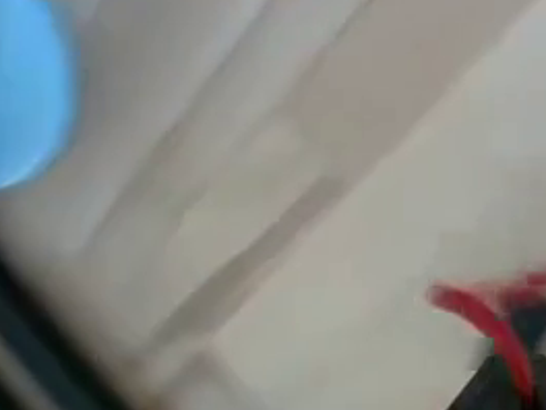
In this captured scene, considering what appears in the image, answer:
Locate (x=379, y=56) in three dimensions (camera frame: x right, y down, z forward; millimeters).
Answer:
(42, -58, 268)

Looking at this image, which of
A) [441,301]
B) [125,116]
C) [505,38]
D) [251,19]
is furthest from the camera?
[125,116]

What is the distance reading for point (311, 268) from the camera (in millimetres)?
290

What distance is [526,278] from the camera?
24.5 centimetres

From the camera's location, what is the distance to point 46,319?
1.165 feet

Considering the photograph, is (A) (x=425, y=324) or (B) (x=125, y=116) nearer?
(A) (x=425, y=324)

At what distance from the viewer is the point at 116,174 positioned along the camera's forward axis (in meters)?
0.333

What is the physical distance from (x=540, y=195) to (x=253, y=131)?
124 millimetres

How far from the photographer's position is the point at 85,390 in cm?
33.2

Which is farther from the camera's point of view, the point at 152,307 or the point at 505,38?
the point at 152,307

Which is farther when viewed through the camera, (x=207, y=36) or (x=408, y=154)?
(x=207, y=36)

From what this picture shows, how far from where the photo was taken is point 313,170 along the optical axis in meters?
0.286

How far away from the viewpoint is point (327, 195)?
0.284 m

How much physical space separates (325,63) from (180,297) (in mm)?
126

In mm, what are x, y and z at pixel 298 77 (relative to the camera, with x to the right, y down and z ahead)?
(12, -52, 285)

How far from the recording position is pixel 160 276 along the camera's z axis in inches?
12.91

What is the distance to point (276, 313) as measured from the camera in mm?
301

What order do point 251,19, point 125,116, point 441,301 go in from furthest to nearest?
1. point 125,116
2. point 251,19
3. point 441,301

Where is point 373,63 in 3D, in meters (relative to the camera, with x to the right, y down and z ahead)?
(0.040, -0.056, 0.269)

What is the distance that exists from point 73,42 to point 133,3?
0.036 metres

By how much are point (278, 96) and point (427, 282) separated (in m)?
0.099

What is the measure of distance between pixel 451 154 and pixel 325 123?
5.5 cm

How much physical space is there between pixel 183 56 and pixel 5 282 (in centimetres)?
14.3
